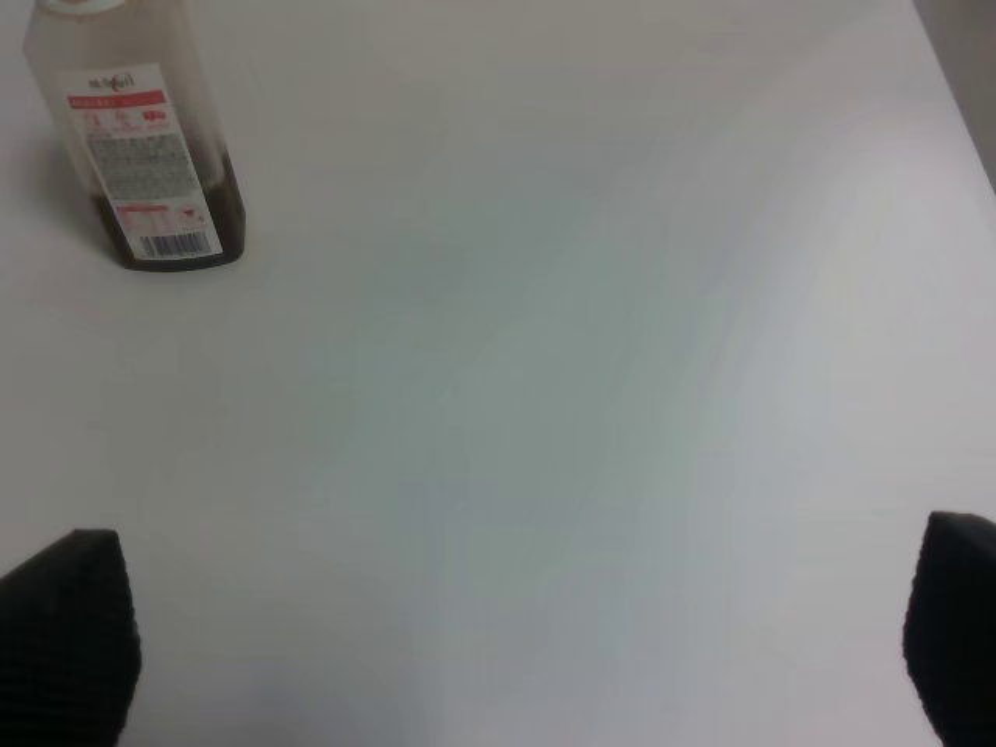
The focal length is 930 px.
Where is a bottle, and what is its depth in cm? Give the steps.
Location: (115, 66)
Edge pixels: (68, 150), (212, 108)
Size in pixels = √((212 - 68)² + (150 - 108)²) = 150 px
True size ≈ 6.1 cm
Depth = focal length · true size / size in pixels = 930 · 6.1 / 150 = 37.8 cm
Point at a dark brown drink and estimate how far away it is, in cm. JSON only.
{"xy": [223, 198], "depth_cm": 42.5}
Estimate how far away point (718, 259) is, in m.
0.46
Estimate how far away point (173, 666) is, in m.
0.33
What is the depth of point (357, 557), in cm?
36.1
